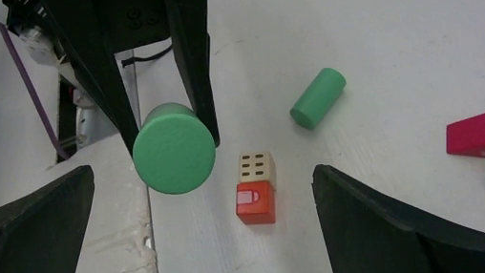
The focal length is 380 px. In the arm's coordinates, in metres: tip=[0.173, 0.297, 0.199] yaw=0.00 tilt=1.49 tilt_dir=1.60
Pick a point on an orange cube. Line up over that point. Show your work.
Orange cube: pixel (255, 203)
Where the gripper would land: (205, 164)
Offset right in the image: about -0.017 m, after correcting for the viewing angle (in raw pixels, the point is right of the landing spot)
Offset up in the image: about 0.056 m, after correcting for the viewing angle (in raw pixels, the point is below the landing spot)
Image right, in the arm's axes = (cos(yaw), sin(yaw)) = (cos(0.00), sin(0.00)) = (1.000, 0.000)
Image up, in the arm's axes = (-sin(yaw), cos(yaw)) = (0.000, 1.000)
Move = offset right * image right + offset up * image up = -0.017 * (1.000, 0.000) + 0.056 * (0.000, 1.000) = (-0.017, 0.056) m
New position = tip + move = (0.173, 0.297) + (-0.017, 0.056) = (0.156, 0.353) m
Length of the move = sqrt((-0.017)^2 + 0.056^2) = 0.059 m
Lined up to begin with (within 0.02 m)? 0.059 >= 0.02, so no
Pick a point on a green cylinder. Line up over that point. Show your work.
Green cylinder: pixel (323, 92)
Where the gripper would land: (205, 164)
Offset right in the image: about 0.058 m
Offset up in the image: about 0.162 m
Image right, in the arm's axes = (cos(yaw), sin(yaw)) = (cos(0.00), sin(0.00)) = (1.000, 0.000)
Image up, in the arm's axes = (-sin(yaw), cos(yaw)) = (0.000, 1.000)
Move = offset right * image right + offset up * image up = 0.058 * (1.000, 0.000) + 0.162 * (0.000, 1.000) = (0.058, 0.162) m
New position = tip + move = (0.173, 0.297) + (0.058, 0.162) = (0.231, 0.459) m
Length of the move = sqrt(0.058^2 + 0.162^2) = 0.172 m
Lined up to begin with (within 0.02 m)? 0.172 >= 0.02, so no
